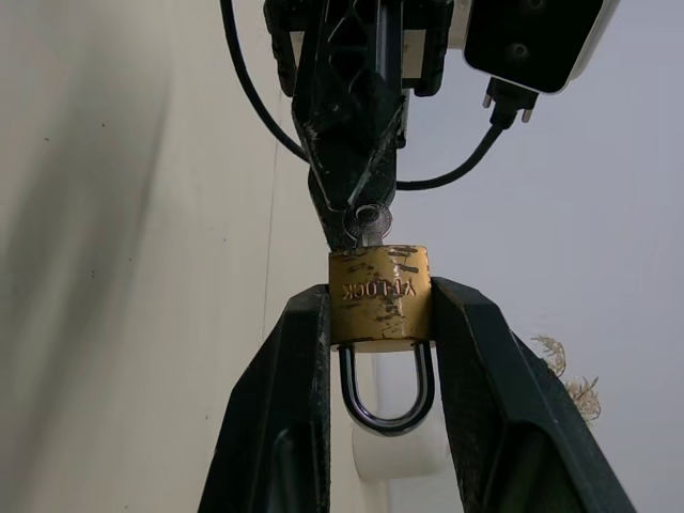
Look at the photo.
[request] farther from camera: the spot at (275,422) than the brass padlock seen at (379,295)?
[reply] no
[request] Figure out whether the spot at (242,431) or the spot at (580,351) is nearer the camera.
[reply] spot at (242,431)
[request] What's the distance between the spot at (353,277) and the brass padlock seen at (379,295)? Answer in cm.
[reply] 0.7
[request] What distance is the spot at (353,277) from the camera at? Answer in cm.
[reply] 9.5
[request] Which has more distance from the camera: the spot at (347,92) or the spot at (231,428)?
[reply] spot at (347,92)
[request] For this image, determine the depth of the spot at (386,78). Answer in cm.
[reply] 10.0
